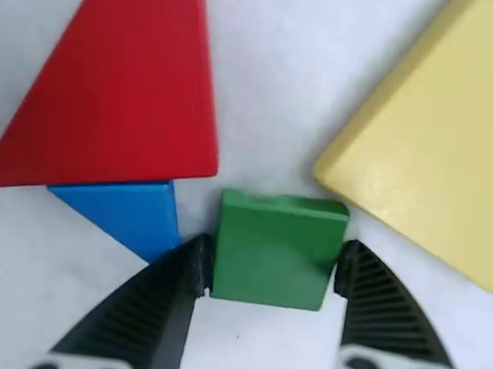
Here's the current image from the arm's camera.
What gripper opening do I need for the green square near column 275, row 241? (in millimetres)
39 mm

